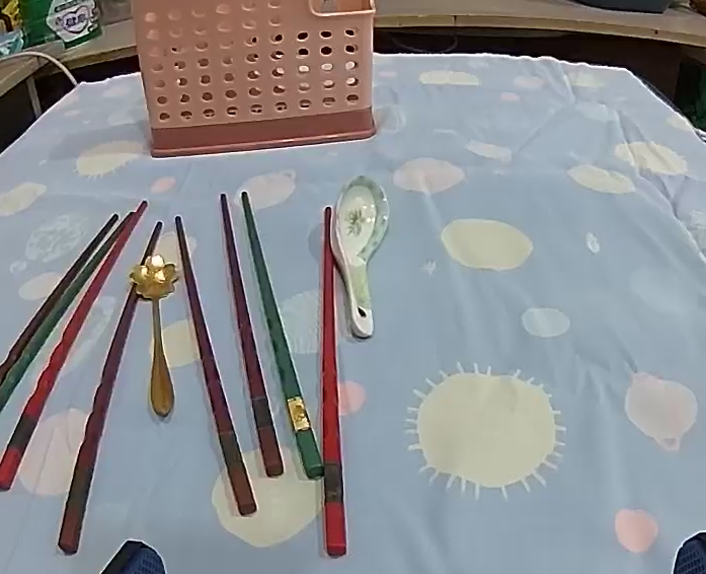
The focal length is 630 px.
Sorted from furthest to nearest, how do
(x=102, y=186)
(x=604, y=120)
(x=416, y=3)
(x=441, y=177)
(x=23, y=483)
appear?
1. (x=416, y=3)
2. (x=604, y=120)
3. (x=102, y=186)
4. (x=441, y=177)
5. (x=23, y=483)

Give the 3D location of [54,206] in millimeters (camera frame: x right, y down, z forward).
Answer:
(-230, -67, 444)

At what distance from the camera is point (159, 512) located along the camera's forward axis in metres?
0.232

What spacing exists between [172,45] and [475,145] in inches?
9.68

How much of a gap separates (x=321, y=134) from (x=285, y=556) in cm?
35.7

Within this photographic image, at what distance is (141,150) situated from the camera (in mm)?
510

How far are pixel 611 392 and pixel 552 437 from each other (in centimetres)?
4.0

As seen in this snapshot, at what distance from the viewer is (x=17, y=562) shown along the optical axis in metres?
0.213

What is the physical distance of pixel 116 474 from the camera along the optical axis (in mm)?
248

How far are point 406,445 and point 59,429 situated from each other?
0.541ft

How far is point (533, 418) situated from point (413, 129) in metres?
0.312

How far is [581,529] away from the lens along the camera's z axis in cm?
21.2

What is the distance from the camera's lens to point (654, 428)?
0.247m

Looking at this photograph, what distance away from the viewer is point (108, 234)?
40.7cm

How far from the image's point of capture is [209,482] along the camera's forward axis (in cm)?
24.3

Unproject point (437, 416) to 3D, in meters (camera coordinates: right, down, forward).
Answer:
(0.036, 0.055, 0.264)

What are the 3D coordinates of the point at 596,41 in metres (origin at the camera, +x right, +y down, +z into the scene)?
(0.346, -0.376, 0.835)

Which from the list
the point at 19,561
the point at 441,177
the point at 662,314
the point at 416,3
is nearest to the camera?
the point at 19,561

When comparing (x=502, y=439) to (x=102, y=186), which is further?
(x=102, y=186)

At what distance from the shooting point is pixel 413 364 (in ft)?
0.947

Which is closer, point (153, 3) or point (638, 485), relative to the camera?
point (638, 485)

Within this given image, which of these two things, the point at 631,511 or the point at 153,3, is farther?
the point at 153,3

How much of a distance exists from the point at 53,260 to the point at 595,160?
396 mm
